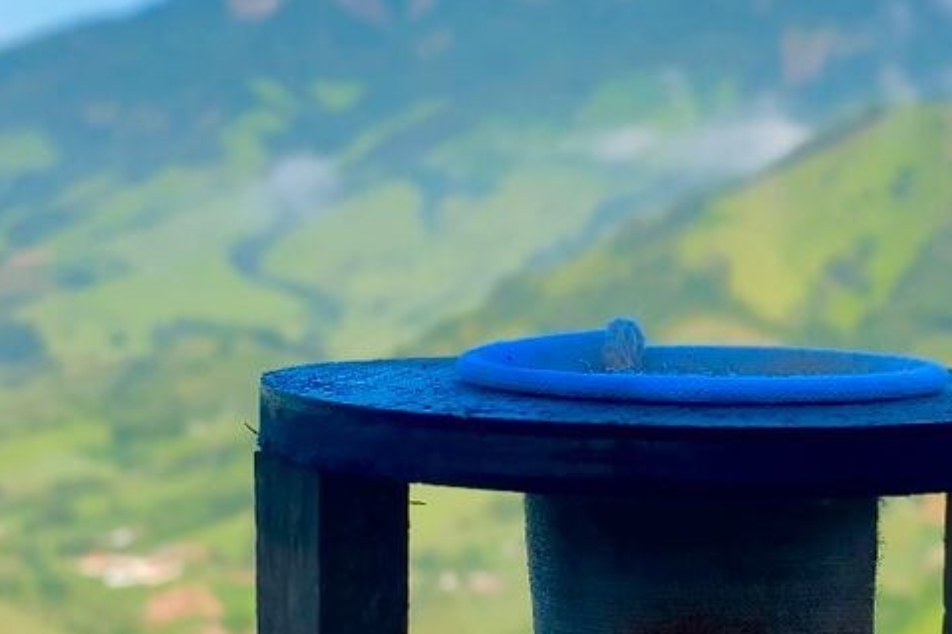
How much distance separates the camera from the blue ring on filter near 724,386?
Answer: 0.431 m
